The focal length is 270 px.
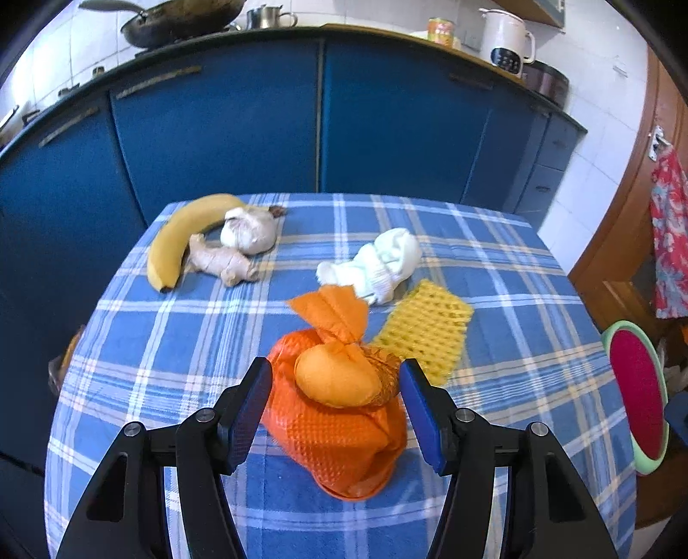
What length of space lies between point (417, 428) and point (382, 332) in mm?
94

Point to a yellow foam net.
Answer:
[423, 328]

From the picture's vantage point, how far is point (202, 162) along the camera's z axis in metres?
0.395

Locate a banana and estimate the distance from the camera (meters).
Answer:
(180, 236), 0.223 meters

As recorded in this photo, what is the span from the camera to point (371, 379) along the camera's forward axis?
10.5cm

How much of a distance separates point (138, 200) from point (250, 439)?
0.520m

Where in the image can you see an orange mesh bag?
[340, 413]

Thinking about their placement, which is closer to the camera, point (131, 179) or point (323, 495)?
point (323, 495)

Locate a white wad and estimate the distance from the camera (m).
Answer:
(378, 265), 0.183 m

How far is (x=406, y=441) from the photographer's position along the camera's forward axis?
0.127 m

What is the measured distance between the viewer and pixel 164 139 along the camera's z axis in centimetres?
32.9

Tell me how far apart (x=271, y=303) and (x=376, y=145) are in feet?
1.527

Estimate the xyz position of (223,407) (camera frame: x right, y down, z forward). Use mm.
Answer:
(-38, 38, 77)

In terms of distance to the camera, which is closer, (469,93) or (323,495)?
(323,495)

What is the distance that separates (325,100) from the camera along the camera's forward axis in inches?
15.58

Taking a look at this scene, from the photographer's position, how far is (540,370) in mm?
169

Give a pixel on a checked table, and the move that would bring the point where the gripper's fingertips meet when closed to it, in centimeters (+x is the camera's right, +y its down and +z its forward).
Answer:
(180, 344), offset (-12.0, 0.4, 4.4)

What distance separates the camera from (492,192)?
0.762 metres

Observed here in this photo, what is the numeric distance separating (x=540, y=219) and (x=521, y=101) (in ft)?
2.506

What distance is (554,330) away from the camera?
196 millimetres

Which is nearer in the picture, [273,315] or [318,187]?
[273,315]

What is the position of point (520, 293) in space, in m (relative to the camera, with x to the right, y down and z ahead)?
(0.186, 0.000, 0.224)
